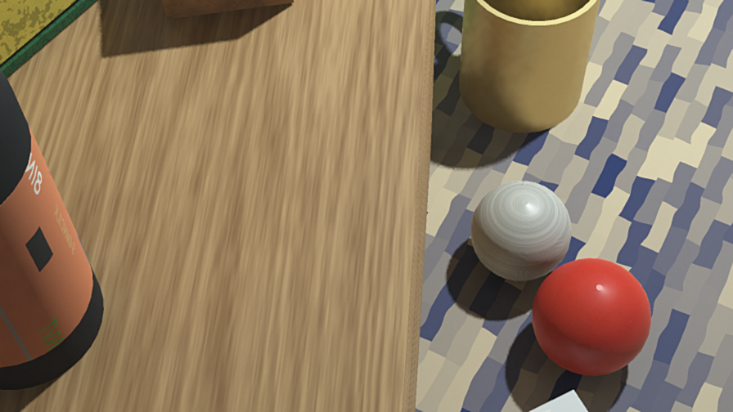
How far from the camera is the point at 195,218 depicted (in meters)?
0.359

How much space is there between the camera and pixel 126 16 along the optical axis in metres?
0.407

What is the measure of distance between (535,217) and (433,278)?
0.243 feet

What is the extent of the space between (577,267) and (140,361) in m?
0.296

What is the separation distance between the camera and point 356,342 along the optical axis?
0.333 m

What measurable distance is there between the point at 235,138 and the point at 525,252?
0.256 meters

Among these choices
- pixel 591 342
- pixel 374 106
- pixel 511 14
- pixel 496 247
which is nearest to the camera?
pixel 374 106

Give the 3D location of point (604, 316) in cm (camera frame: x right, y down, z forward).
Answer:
(11.5, 5.4, 55.5)

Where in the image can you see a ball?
(591,316)

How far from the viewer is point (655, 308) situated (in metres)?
0.621

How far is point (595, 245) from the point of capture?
2.112ft

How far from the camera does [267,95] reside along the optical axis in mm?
386

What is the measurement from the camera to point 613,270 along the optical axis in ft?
1.869

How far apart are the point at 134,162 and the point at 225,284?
0.057 m

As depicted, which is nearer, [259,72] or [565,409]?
[259,72]

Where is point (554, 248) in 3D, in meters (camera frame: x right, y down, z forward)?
(0.098, 0.022, 0.598)

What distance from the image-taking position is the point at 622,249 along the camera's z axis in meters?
0.642

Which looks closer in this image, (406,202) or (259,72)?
(406,202)
